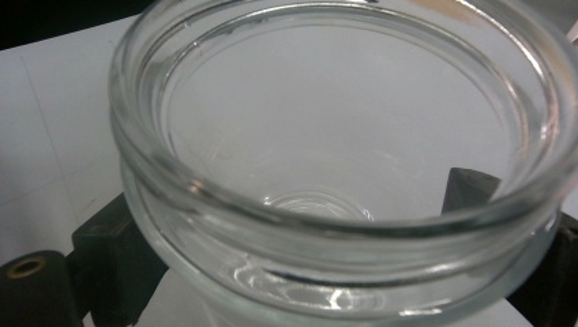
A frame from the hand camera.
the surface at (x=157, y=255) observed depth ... 3.0 in
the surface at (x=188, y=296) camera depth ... 6.9 in
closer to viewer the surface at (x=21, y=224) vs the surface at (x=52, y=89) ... The surface at (x=21, y=224)
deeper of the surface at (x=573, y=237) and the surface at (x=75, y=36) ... The surface at (x=75, y=36)
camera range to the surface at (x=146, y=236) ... 2.9 in
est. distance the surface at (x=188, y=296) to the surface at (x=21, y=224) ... 5.4 in
